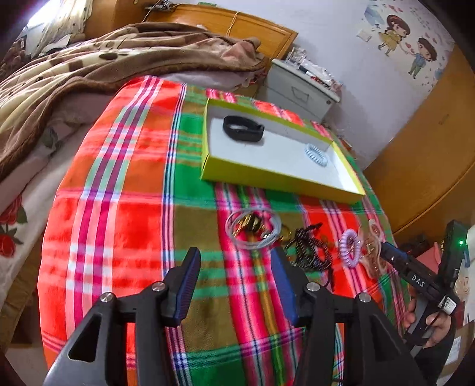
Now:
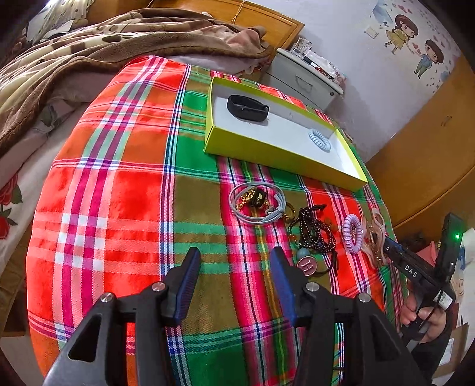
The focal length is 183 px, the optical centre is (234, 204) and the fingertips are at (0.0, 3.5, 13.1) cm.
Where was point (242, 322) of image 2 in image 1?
[240, 339]
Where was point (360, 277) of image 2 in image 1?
[358, 290]
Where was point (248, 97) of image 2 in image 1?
[243, 117]
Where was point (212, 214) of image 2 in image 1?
[210, 241]
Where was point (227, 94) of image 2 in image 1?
[222, 115]
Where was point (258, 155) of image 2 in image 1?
[253, 179]
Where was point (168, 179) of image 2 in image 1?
[167, 209]
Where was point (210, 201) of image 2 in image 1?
[207, 229]
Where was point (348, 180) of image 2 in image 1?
[346, 195]
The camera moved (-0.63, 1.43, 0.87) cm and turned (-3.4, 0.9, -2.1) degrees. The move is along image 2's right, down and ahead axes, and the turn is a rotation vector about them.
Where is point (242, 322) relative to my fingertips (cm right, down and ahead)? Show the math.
In image 1: (240, 339)
Lens distortion: large, but it mostly cancels out here
Without the rotation = (240, 339) rotated by (3.4, -0.9, 2.1) degrees = (232, 323)
Disparity in x = 232 − 242 = -10 px
Pixels from centre = 232 − 234 = -2 px
Depth = (focal length × move right − pixels from centre × move ahead) ÷ disparity = (183 × (-0.63) − (-2) × 0.87) ÷ (-10) = (-115.29 − (-1.74)) ÷ (-10) = -113.55 ÷ (-10) = 11.4 cm
Right of the camera ≈ 0.5 cm
Down from the camera ≈ 8.7 cm
From the fingertips = (right, down, depth) − fingertips = (0.5, 8.7, 11.4) − (0.0, 3.5, 13.1) = (0.5, 5.2, -1.7) cm
Between the fingers? no
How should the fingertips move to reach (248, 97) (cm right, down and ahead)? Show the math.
In image 1: (243, 117)
Lens distortion: too large to triangulate
Depth by eye ≈ 26.8 cm
Right of the camera ≈ 2.3 cm
Down from the camera ≈ -17.9 cm
From the fingertips = (right, down, depth) − fingertips = (2.3, -17.9, 26.8) − (0.0, 3.5, 13.1) = (2.3, -21.4, 13.7) cm
Between the fingers? no
